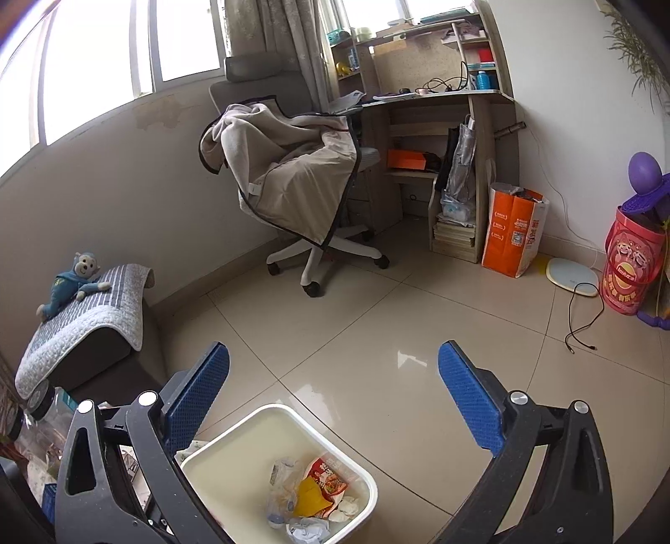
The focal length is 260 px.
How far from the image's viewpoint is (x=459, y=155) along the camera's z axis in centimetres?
78.7

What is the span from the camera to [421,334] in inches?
29.67

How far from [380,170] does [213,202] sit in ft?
2.915

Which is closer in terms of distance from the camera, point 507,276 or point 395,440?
point 395,440

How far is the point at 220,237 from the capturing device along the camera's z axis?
47.91 inches

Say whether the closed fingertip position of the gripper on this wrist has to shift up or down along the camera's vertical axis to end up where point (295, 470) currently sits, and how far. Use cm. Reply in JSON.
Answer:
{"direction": "down", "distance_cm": 32.2}

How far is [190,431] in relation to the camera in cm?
6.5

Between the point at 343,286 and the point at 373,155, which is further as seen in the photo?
the point at 343,286

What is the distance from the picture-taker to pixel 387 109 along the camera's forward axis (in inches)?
47.76

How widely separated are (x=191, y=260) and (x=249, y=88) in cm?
89.2

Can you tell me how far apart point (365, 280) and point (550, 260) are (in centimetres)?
87.2

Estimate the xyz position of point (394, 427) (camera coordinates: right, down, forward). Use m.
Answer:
(0.140, 0.363, 0.521)

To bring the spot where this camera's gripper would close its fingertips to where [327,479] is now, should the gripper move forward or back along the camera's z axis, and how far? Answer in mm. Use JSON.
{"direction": "forward", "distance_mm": 232}

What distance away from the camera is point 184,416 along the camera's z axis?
0.065 metres

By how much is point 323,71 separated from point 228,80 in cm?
49.5

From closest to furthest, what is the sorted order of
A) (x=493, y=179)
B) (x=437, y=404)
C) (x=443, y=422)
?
(x=443, y=422)
(x=437, y=404)
(x=493, y=179)

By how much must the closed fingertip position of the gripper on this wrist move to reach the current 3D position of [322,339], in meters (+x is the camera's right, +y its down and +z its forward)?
(-0.044, 0.176, 0.690)

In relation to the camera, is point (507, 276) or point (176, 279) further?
point (176, 279)

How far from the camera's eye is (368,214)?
4.528ft

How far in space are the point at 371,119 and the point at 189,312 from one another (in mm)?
1331

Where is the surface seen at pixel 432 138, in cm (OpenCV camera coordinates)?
(50.5, -70.6, 114.8)

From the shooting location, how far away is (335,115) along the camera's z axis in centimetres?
91.6

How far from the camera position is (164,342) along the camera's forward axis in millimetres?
930

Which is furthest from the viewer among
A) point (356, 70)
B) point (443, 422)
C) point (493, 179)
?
point (356, 70)

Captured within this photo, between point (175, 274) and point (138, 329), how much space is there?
0.578 metres

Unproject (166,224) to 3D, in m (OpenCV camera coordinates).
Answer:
(-0.790, -0.228, 1.005)

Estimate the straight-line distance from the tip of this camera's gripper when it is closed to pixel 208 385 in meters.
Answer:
0.067
